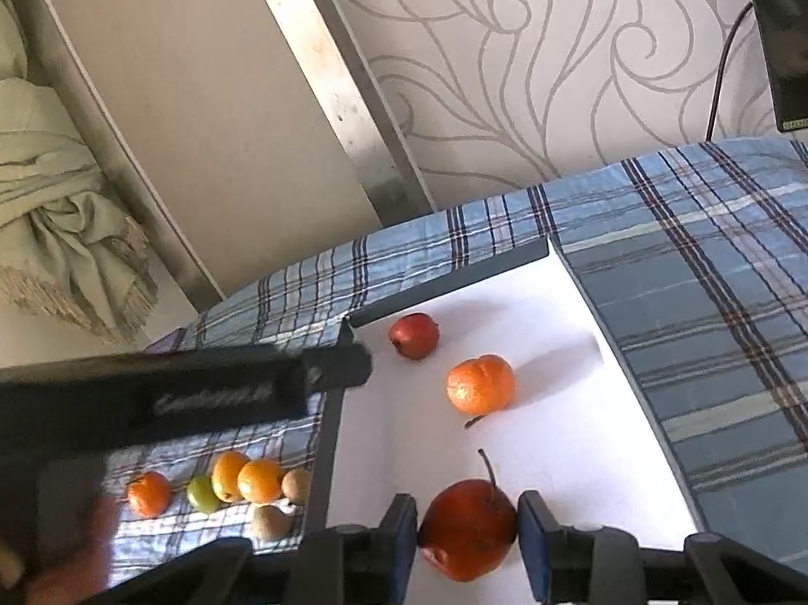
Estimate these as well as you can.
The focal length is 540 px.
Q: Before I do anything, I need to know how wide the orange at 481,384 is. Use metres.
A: Roughly 0.040 m.
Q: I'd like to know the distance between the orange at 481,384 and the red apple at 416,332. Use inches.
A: Close to 3.8 in.
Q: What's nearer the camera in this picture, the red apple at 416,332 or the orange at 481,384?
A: The orange is closer to the camera.
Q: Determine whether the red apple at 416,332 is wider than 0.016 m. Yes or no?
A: yes
